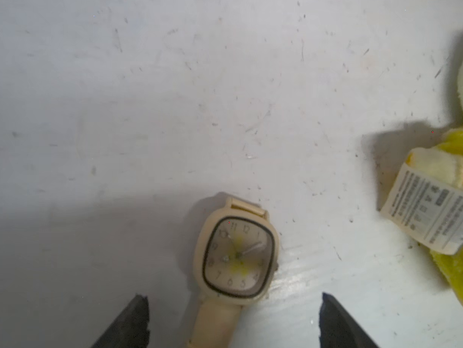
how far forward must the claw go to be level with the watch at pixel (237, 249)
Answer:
Approximately 1.6 cm.
